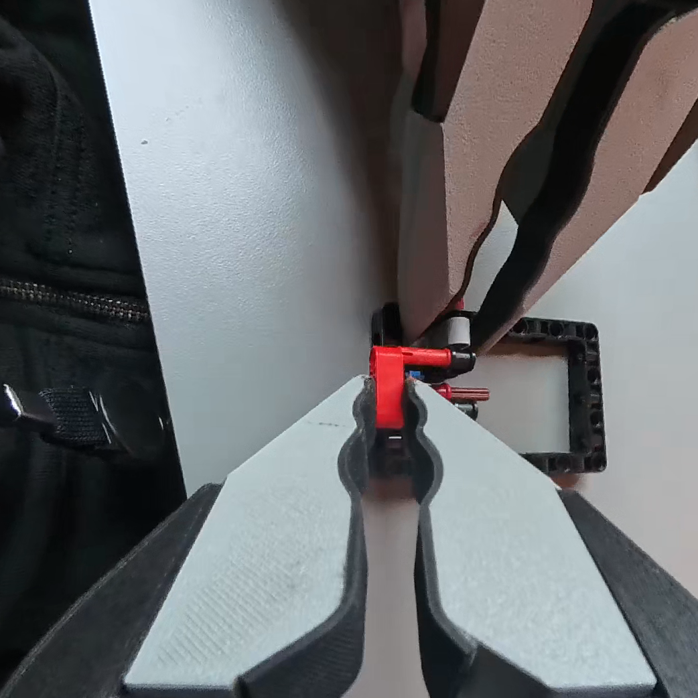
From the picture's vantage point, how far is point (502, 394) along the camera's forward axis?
0.625 feet

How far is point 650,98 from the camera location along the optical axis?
0.137 meters

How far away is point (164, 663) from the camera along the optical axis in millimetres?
63

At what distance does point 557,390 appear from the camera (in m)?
0.198

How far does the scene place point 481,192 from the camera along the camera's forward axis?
0.139 meters

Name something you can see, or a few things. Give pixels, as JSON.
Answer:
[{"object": "red L-shaped connector", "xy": [388, 386]}]

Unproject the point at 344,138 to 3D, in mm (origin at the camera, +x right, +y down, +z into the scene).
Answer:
(1, -65, 190)

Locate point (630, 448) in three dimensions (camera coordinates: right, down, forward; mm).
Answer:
(115, 41, 203)

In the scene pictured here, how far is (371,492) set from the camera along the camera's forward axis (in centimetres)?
17.0

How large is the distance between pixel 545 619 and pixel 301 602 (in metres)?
0.033

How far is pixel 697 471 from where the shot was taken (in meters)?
0.212

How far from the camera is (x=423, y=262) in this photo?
15.1cm
